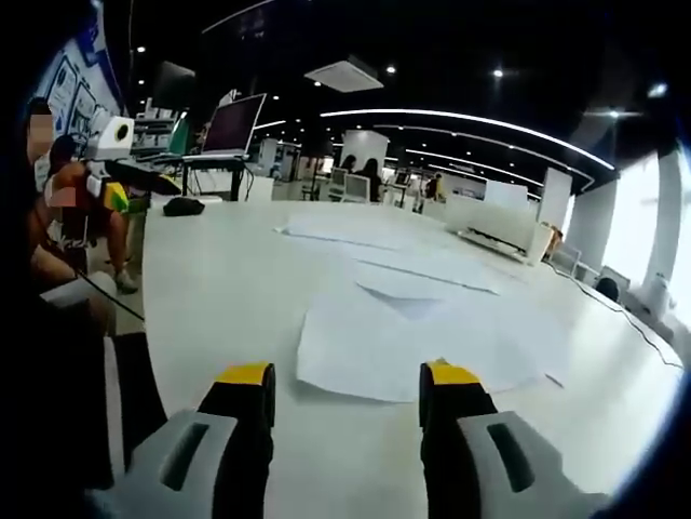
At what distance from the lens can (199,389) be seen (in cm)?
9.1

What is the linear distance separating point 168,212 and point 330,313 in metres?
0.437

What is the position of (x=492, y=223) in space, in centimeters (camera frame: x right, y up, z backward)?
(51.7, 13.9, -67.8)

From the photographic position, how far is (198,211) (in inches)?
16.30

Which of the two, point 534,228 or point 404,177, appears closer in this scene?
point 534,228

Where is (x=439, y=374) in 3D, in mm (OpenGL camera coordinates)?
(41, -49, -86)

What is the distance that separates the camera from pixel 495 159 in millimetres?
4344

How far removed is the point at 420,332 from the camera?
0.184 metres

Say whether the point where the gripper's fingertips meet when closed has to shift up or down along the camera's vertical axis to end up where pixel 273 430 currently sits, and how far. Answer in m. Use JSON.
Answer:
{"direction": "down", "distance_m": 0.025}

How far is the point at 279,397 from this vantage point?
10.4 cm

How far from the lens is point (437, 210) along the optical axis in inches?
208.04

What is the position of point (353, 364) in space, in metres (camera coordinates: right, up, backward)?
(0.005, -0.067, -0.139)

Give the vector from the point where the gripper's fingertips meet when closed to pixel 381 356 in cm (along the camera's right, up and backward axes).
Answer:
(1.4, -1.1, -2.3)

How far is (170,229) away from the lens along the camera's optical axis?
304 mm

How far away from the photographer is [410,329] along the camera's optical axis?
0.612 ft

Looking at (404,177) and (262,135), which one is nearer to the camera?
(404,177)

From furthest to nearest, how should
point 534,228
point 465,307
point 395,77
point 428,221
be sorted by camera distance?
1. point 395,77
2. point 428,221
3. point 534,228
4. point 465,307

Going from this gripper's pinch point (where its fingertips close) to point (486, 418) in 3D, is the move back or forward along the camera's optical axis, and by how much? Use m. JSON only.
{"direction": "back", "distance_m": 0.077}

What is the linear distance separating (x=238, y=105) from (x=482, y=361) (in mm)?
1023

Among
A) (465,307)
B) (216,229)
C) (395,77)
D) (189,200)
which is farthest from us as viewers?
(395,77)

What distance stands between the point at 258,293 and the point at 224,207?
0.440 metres

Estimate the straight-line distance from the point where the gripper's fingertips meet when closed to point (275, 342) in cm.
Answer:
6.2

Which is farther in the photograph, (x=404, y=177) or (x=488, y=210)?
(x=404, y=177)

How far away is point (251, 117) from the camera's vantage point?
25.06 inches

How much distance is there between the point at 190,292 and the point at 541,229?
86.4 centimetres

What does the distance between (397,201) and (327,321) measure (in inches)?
155.40

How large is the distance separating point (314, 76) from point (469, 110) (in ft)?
8.968
